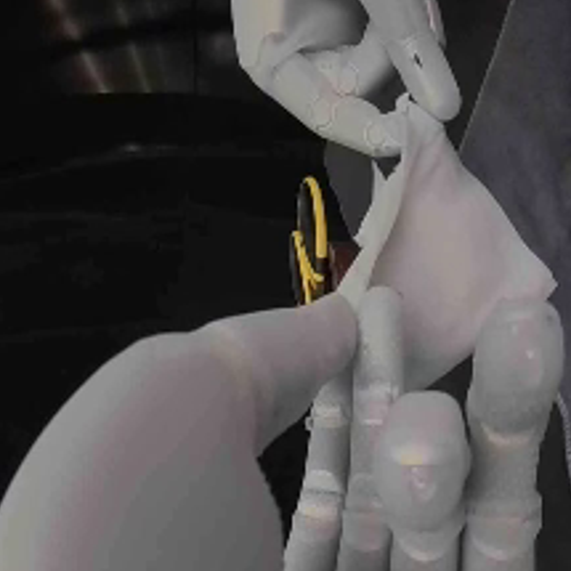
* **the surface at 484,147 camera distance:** 0.263 m
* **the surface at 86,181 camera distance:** 1.052 m
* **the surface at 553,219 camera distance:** 0.197 m
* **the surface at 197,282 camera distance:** 0.911 m
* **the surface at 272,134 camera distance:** 1.178 m
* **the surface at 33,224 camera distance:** 0.935 m
